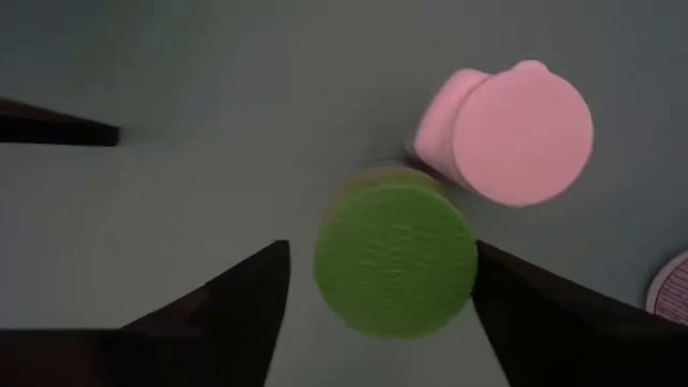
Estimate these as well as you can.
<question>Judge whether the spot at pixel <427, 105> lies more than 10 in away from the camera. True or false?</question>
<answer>False.</answer>
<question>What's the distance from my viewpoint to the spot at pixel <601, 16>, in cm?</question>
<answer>17.5 cm.</answer>
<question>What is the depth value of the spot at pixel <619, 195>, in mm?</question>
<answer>185 mm.</answer>
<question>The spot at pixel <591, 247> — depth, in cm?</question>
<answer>18.9 cm.</answer>
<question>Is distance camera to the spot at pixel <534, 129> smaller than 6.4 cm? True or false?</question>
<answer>False.</answer>
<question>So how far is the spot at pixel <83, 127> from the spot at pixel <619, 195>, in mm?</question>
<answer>284 mm.</answer>
